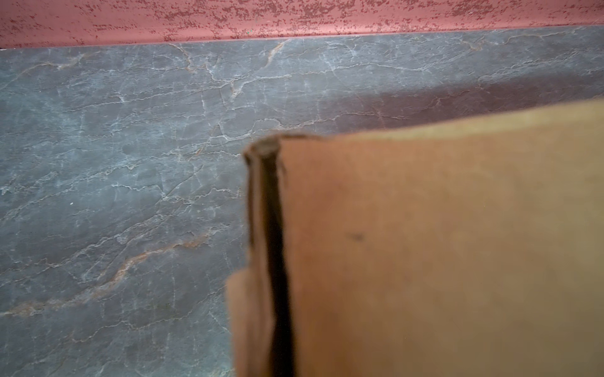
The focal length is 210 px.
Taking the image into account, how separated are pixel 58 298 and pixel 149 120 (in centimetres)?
17.4

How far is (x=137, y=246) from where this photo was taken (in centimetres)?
19.0

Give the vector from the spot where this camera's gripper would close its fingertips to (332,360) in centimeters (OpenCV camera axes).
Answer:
(1.6, 2.8, 0.7)

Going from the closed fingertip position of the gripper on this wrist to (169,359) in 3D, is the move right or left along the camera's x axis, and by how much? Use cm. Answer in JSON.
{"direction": "left", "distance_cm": 9.7}

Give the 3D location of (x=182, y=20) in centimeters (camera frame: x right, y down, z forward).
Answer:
(-16.3, -21.7, 29.6)

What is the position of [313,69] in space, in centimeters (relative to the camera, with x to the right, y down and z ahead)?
(1.7, -13.6, 26.2)

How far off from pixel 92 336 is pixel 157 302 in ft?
0.167

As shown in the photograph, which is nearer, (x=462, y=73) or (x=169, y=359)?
(x=169, y=359)

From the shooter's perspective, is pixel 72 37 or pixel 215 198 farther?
pixel 72 37

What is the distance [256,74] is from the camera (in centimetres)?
26.2

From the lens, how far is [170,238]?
191 millimetres

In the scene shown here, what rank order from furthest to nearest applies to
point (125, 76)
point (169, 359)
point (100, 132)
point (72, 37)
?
1. point (72, 37)
2. point (125, 76)
3. point (100, 132)
4. point (169, 359)

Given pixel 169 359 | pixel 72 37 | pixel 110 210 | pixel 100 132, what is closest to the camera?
pixel 169 359

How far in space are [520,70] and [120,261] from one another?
1.516 feet

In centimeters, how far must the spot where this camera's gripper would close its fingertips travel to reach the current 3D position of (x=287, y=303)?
3.1

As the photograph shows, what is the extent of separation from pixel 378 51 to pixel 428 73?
66 mm

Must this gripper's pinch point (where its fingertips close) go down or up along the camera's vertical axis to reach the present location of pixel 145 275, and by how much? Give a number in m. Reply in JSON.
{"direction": "down", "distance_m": 0.021}

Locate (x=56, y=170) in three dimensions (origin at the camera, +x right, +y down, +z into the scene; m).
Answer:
(-0.255, -0.016, 0.222)

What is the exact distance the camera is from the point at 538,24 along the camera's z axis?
0.924 ft

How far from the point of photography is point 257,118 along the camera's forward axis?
0.779ft

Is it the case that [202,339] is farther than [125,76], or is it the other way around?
[125,76]

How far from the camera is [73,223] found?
200mm

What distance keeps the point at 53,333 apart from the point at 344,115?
1.021 feet

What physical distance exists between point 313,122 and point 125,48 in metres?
0.282

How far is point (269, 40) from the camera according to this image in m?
0.284

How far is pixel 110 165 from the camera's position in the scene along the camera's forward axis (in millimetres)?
222

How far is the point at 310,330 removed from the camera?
0.073 meters
